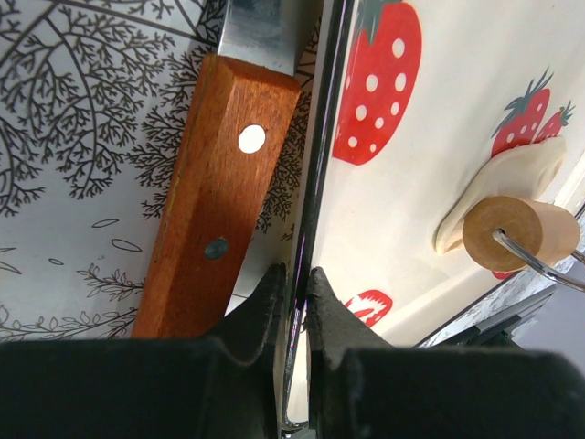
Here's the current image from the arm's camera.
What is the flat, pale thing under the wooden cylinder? It looks like a flattened piece of dough.
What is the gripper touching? The dark rim of a tray.
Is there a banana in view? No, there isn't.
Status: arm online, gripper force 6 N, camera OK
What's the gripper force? The gripper force is 6 N.
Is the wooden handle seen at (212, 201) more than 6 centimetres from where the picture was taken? Yes
